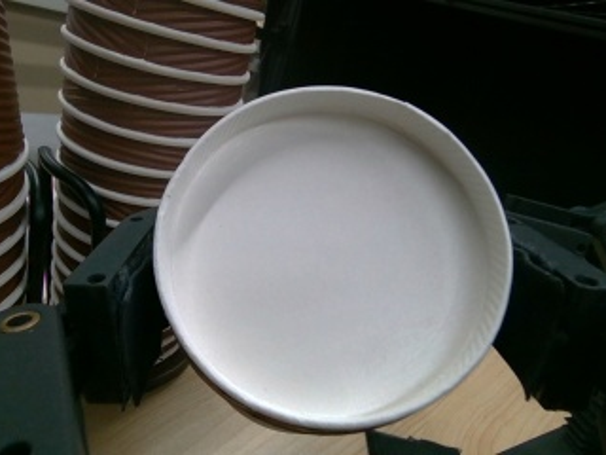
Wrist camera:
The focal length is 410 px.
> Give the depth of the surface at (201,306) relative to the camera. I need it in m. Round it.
Maybe 0.09 m.
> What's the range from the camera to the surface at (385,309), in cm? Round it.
It's 9 cm away.
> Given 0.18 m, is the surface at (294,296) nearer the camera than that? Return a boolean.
true
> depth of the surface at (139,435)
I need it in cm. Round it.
Close to 22 cm.
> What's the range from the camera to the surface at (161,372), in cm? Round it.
25 cm from the camera.
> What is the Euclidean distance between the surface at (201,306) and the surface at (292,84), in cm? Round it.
Around 156 cm.
